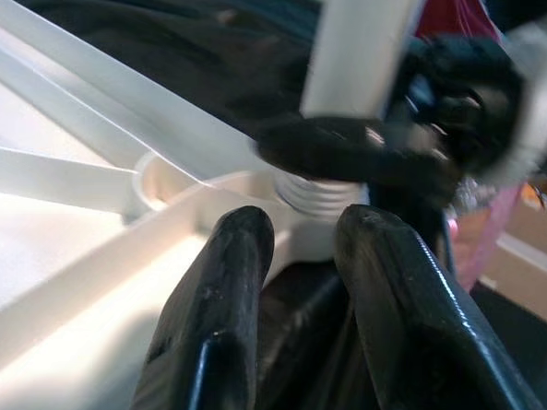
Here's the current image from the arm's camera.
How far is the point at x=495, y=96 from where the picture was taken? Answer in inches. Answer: It's roughly 5.6 in from the lens.
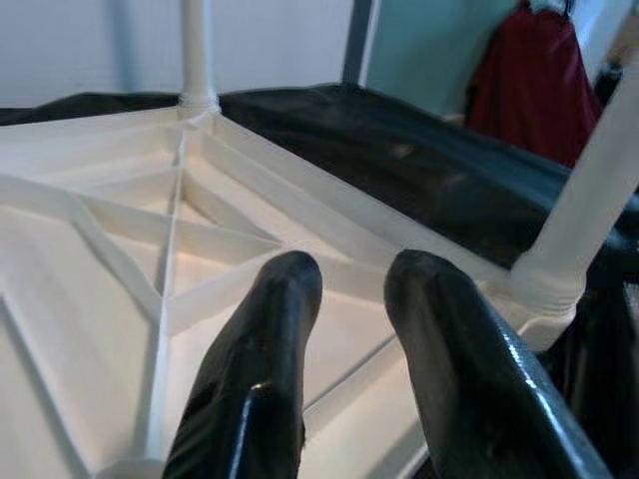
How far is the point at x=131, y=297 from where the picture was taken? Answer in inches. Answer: It's roughly 9.3 in from the lens.
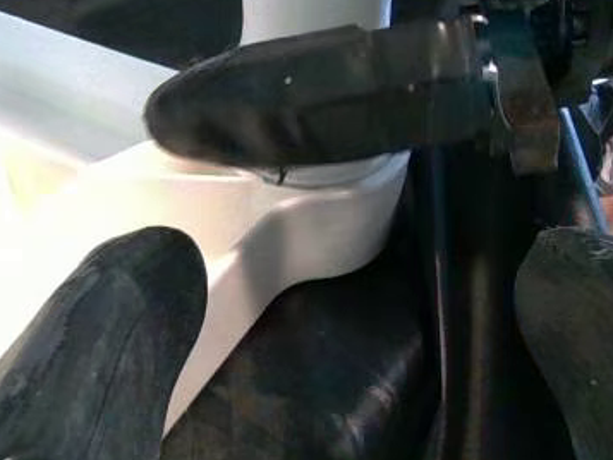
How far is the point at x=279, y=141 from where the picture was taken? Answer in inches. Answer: It's roughly 5.3 in from the lens.
